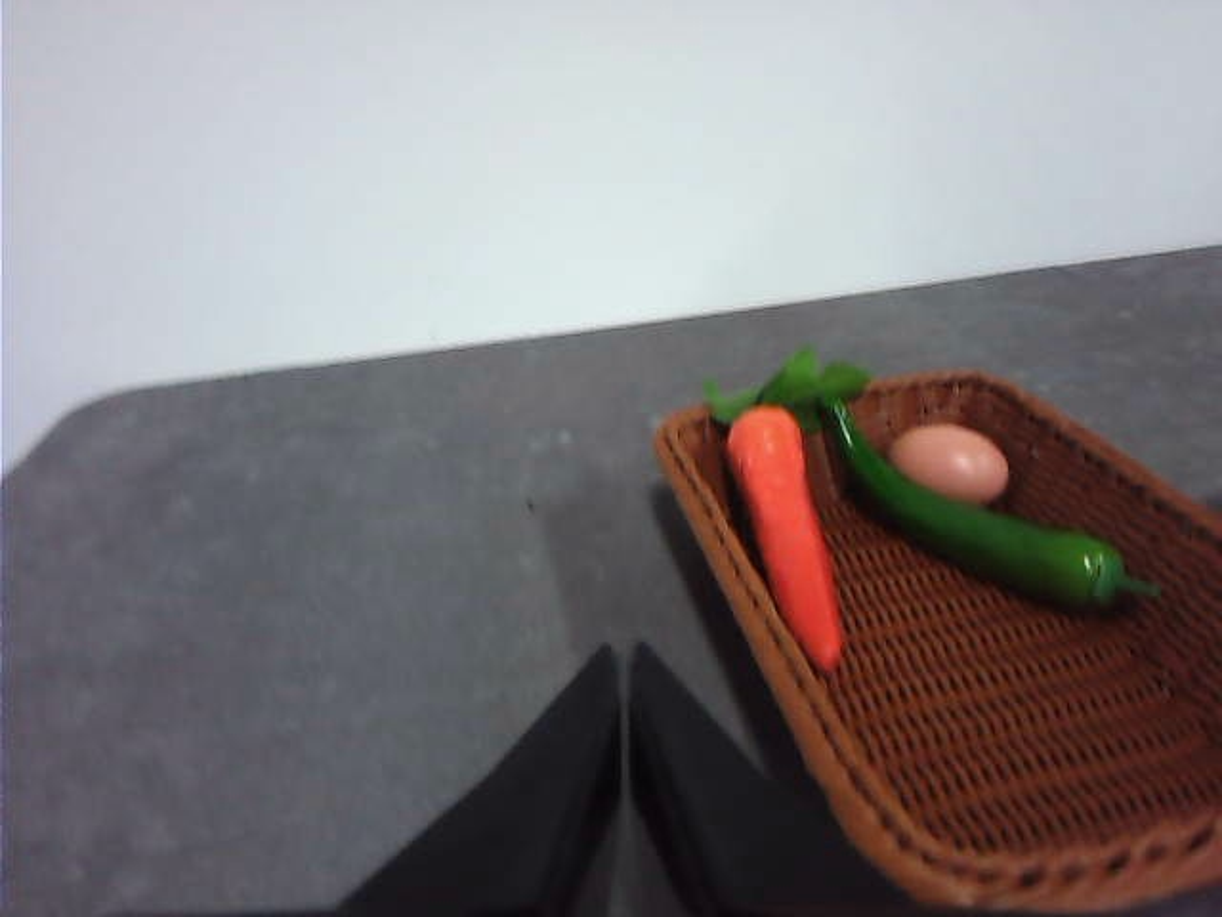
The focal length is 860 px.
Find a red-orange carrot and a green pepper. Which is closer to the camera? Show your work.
Red-orange carrot: pixel (766, 434), depth ≈ 42.0 cm
Green pepper: pixel (1066, 568), depth ≈ 35.8 cm
Comparison: 35.8 < 42.0
Closer: green pepper
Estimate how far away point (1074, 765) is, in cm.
30.9
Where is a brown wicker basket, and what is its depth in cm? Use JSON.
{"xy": [1016, 753], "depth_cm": 31.5}
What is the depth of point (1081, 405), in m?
0.57
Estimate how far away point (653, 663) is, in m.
0.12
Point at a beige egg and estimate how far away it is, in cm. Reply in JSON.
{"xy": [951, 459], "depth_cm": 43.2}
